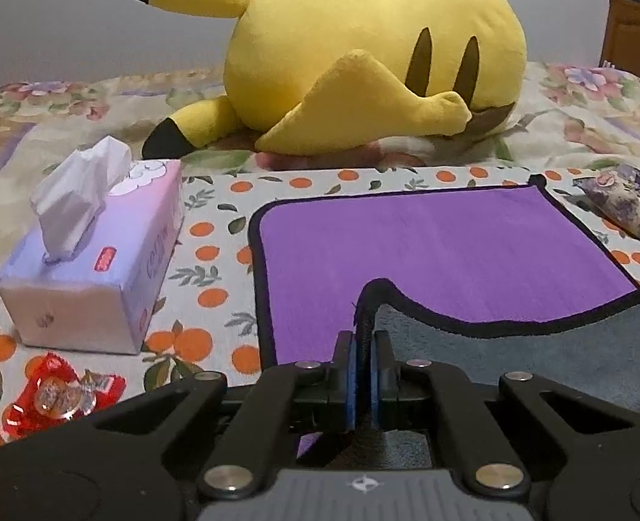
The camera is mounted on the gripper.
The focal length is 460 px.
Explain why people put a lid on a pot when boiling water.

A lid traps heat and steam, so the water boils faster and uses less energy.

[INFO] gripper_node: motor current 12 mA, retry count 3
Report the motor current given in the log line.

The motor current is 12 mA.

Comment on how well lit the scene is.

The scene is evenly lit and bright enough to see the objects clearly.

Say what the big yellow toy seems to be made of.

Soft plush fabric

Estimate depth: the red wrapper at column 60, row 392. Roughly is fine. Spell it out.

twenty-two centimetres

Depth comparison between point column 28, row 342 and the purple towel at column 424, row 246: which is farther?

the purple towel at column 424, row 246

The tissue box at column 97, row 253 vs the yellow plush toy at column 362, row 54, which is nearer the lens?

the tissue box

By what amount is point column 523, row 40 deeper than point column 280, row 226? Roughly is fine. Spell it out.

thirteen centimetres

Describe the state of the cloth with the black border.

Partly folded over, held by the gripper

